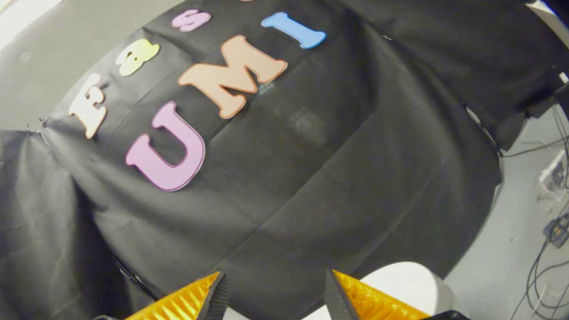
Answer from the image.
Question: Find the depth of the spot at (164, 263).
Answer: 657 mm

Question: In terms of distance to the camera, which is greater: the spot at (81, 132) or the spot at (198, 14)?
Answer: The spot at (198, 14)

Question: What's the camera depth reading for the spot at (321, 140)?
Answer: 796 mm

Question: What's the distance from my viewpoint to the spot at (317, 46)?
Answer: 880 mm

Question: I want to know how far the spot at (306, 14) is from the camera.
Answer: 926 mm

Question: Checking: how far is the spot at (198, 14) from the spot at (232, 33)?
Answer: 279 mm

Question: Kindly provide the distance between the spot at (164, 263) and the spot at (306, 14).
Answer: 1330 mm

